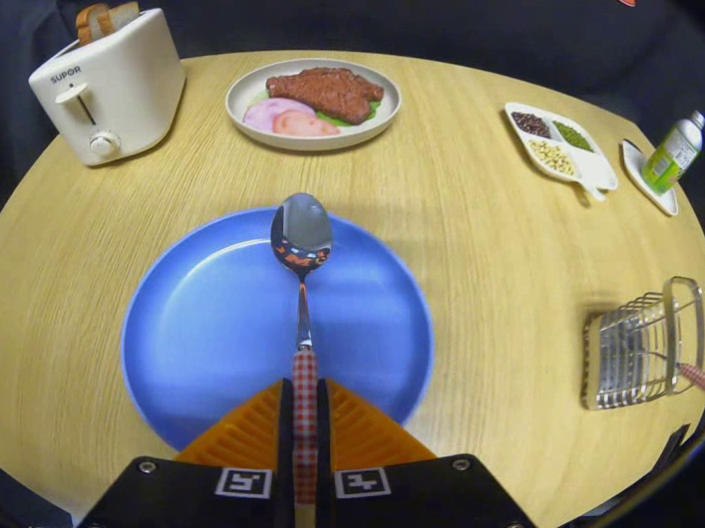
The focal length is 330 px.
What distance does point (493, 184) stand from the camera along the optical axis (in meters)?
0.308

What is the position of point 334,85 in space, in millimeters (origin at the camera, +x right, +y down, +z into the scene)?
(-14, -239, 328)

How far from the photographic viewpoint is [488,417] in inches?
7.94

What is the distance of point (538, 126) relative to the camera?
349 mm

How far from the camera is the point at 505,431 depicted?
0.643 ft

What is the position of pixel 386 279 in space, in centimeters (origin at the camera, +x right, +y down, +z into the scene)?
(2.5, 1.3, 23.5)

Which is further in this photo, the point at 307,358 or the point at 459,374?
the point at 459,374

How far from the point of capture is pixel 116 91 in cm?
20.4

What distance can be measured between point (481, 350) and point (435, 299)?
0.191 feet

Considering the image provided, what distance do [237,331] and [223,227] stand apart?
0.087 meters

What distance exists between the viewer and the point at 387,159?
314 mm

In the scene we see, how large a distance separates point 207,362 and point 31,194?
14.48 inches

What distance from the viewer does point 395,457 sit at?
0.268 feet

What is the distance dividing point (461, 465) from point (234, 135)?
37.4 centimetres

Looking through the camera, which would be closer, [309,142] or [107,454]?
[107,454]

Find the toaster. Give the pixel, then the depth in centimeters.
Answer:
(115,94), 20.7 centimeters

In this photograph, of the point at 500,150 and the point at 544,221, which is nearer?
the point at 544,221

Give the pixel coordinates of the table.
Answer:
[60,277]

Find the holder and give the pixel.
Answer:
(642, 348)

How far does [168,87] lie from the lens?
0.293 m
